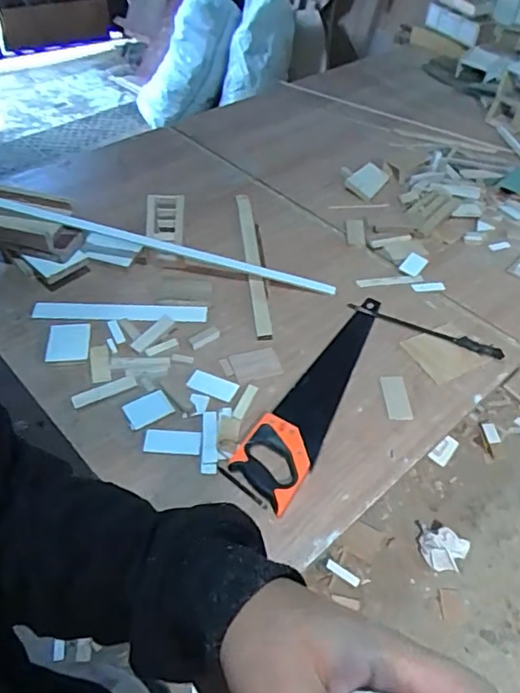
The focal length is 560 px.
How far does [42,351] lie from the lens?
3.555 feet

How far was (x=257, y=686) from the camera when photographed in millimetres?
230

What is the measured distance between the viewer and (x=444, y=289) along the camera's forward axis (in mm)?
1240

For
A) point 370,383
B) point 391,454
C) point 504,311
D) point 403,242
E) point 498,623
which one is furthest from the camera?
point 498,623

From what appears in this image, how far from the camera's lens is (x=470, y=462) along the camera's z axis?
1.80 m

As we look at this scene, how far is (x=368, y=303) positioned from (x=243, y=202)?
44.8cm

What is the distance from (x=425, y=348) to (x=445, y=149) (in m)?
0.81

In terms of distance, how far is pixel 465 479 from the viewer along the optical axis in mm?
1760

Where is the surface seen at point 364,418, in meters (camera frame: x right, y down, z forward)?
(0.185, 0.128, 0.985)

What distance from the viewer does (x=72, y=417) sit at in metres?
0.97

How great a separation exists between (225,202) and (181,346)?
0.54 meters

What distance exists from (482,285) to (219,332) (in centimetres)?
59.7

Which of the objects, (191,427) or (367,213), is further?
(367,213)

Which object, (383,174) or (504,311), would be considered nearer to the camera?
(504,311)

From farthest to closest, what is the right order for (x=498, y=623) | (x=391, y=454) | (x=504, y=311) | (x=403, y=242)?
(x=498, y=623), (x=403, y=242), (x=504, y=311), (x=391, y=454)

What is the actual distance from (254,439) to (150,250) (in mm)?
545

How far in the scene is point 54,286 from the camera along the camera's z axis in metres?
1.19

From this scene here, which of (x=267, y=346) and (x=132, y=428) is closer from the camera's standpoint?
(x=132, y=428)

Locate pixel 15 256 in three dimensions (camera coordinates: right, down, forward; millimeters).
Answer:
(-542, -200, 1236)

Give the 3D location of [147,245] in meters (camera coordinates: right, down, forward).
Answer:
(-0.250, -0.225, 1.240)

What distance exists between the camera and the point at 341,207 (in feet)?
4.94

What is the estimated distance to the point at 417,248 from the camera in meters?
1.32

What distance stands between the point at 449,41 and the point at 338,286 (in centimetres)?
155.3
